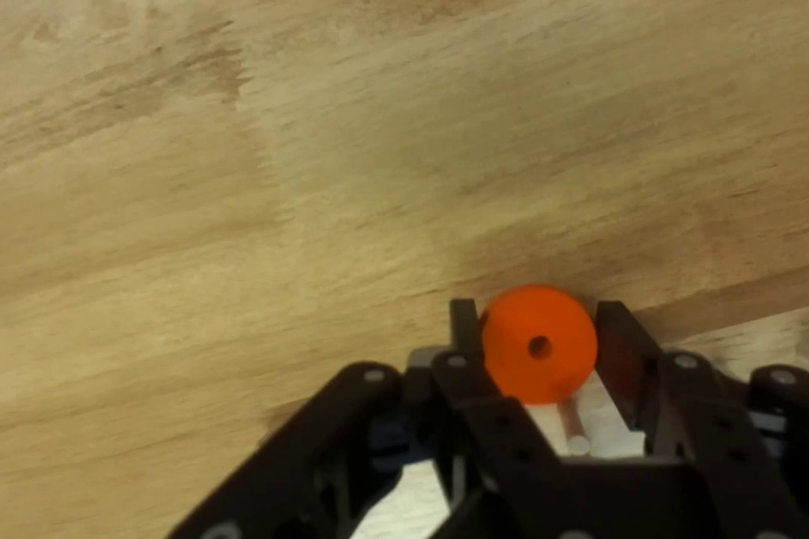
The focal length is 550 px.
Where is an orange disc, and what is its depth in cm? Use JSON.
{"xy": [539, 337], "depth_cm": 16.9}
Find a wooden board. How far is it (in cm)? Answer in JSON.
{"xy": [257, 172], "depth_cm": 19.0}
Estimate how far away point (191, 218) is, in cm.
19.5
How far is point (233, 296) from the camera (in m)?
0.197
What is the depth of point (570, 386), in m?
0.163
